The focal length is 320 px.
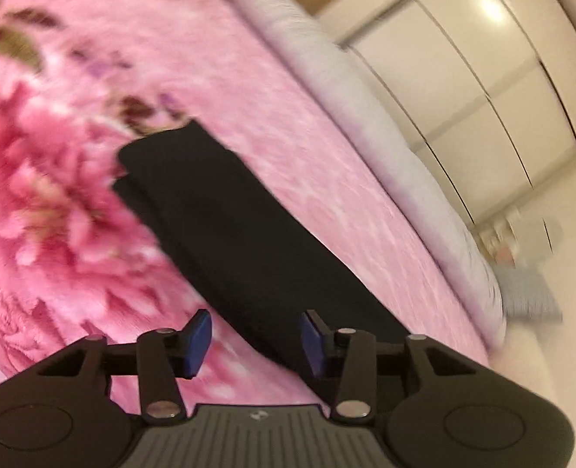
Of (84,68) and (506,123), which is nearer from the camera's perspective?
(84,68)

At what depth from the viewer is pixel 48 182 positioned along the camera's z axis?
5.88 inches

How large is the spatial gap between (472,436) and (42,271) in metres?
0.189

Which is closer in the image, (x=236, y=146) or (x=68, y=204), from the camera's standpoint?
(x=68, y=204)

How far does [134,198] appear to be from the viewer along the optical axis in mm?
195

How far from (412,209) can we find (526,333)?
35.84 inches

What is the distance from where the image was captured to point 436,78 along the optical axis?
6.076 feet

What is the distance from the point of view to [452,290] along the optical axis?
114.8 cm

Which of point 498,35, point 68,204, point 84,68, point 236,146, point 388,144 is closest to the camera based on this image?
point 68,204

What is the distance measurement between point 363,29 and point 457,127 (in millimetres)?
920

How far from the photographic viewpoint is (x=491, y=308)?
45.15 inches

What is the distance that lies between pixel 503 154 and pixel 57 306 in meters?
2.570

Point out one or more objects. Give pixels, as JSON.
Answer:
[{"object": "black garment", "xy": [247, 239]}]

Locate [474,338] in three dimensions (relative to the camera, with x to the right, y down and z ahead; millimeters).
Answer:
(763, 411, 1109)

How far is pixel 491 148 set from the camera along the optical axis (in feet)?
6.432

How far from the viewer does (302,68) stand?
882 millimetres

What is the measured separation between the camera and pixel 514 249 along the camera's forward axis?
5.712 feet

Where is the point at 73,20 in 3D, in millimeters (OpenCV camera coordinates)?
(-216, -227, 227)
